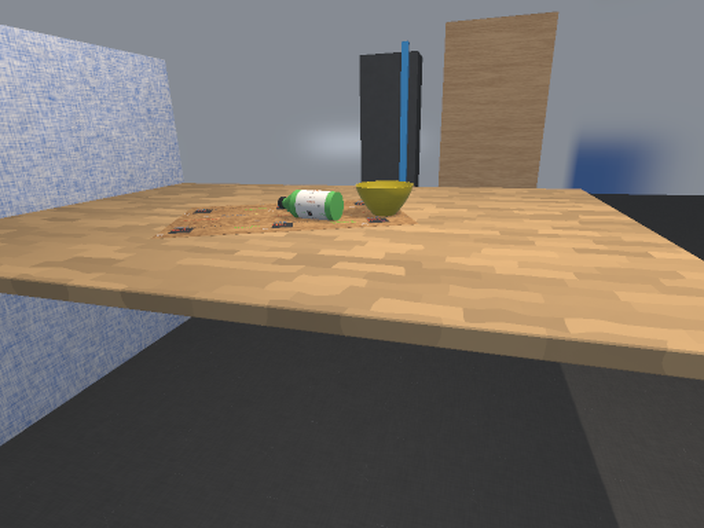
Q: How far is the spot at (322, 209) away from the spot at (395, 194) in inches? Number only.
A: 6.8
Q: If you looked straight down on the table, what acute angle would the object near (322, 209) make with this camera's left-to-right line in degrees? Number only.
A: 26
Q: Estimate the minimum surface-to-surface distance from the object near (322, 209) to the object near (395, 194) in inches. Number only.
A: 1.7
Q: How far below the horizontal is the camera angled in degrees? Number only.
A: 19
